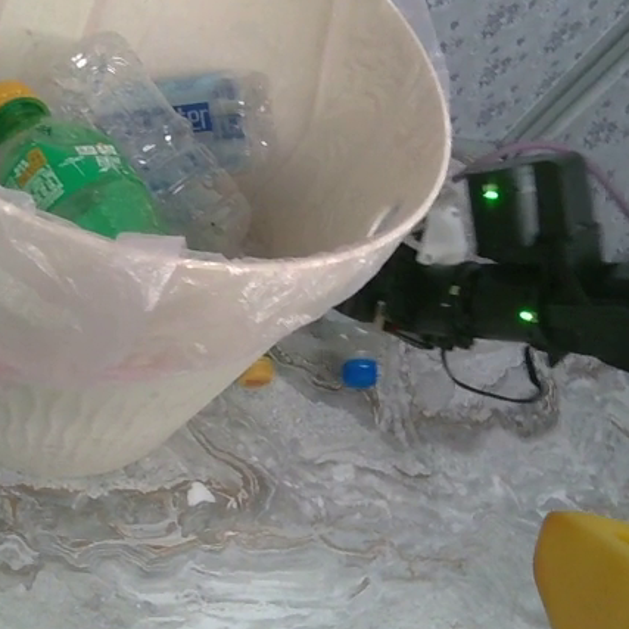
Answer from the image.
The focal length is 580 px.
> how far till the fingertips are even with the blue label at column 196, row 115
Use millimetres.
281
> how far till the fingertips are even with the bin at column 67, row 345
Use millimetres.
83
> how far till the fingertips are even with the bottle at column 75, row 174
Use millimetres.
177
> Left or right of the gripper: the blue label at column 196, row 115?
left
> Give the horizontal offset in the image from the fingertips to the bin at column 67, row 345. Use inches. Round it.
2 to the left
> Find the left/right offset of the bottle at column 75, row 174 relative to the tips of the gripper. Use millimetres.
70 to the left
